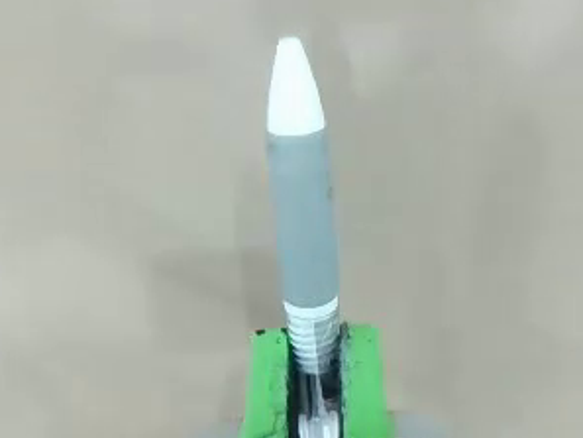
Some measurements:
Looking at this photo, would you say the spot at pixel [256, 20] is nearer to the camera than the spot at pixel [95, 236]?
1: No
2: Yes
2
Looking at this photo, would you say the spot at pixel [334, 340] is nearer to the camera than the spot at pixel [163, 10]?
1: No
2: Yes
2
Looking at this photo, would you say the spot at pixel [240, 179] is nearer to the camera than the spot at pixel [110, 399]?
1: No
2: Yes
2
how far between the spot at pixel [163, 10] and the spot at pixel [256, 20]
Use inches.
0.9 inches
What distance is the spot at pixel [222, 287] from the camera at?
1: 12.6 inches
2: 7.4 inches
2
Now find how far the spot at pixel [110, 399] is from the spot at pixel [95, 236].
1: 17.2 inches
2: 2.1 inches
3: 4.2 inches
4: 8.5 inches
2
